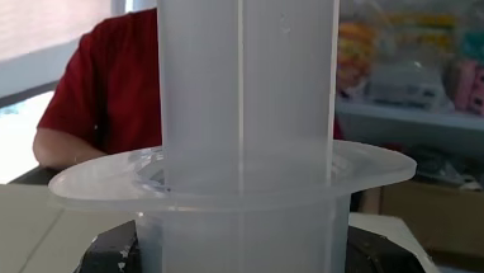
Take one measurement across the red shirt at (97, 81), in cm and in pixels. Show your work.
Real span ≈ 25.0 cm
Endpoints: (96, 28), (100, 150)
Span in the image = √((100 - 96)² + (150 - 28)²) = 122 px
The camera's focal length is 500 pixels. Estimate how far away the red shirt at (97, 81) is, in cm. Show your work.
Distance = focal length × real span / span in the image = 500 × 25.0 / 122 = 102.5 cm
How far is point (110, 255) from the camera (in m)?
0.082
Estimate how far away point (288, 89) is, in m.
0.078
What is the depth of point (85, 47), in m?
1.029
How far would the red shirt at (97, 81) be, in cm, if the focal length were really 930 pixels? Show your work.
Distance = focal length × real span / span in the image = 930 × 25.0 / 122 = 190.6 cm
